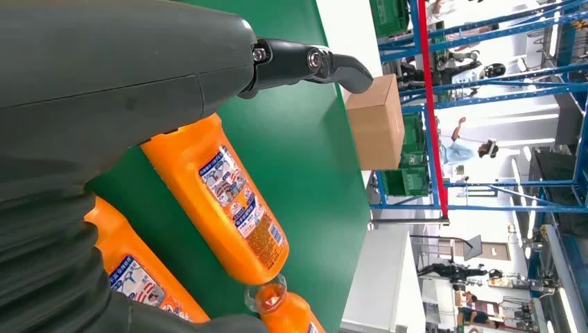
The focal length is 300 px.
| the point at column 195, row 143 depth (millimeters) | 287 |
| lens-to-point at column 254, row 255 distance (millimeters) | 342 |
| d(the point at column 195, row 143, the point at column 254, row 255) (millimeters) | 143 |
